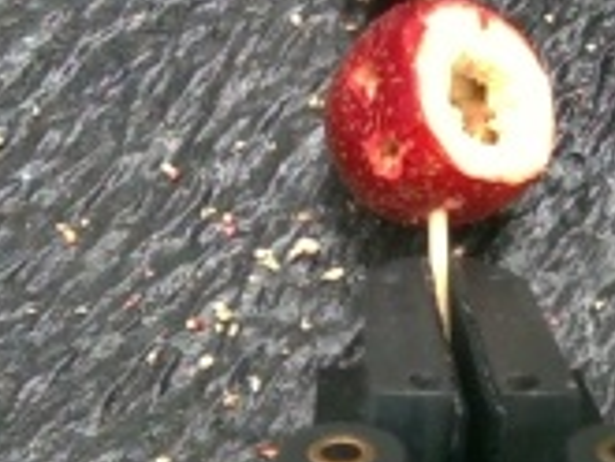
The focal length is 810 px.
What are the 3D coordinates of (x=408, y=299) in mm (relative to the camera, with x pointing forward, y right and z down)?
(93, 12, 8)

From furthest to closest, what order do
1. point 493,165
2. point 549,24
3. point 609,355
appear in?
point 549,24
point 609,355
point 493,165

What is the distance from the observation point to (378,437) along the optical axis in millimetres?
72

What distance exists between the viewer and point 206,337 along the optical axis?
0.369ft

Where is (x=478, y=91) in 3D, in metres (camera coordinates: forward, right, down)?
(0.093, 0.020, -0.016)

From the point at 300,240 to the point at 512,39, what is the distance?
0.142 ft

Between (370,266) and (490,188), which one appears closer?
(490,188)

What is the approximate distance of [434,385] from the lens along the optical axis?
78 mm

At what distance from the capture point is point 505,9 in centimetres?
13.4

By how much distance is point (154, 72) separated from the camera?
0.129m

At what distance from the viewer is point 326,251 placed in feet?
0.390

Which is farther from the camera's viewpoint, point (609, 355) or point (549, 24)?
point (549, 24)

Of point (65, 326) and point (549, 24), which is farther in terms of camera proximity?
point (549, 24)

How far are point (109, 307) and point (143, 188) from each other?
0.063 ft

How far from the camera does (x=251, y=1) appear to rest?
134 mm

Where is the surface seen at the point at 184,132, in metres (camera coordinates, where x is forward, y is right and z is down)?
(0.126, -0.019, -0.015)

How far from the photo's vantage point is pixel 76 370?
0.108m

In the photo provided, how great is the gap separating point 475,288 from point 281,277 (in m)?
0.034

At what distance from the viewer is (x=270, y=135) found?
12.6cm

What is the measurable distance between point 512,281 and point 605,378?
28 mm

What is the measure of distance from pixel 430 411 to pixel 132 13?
3.39 inches

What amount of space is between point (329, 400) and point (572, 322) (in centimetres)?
4.4

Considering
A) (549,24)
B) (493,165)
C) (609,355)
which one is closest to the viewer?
(493,165)
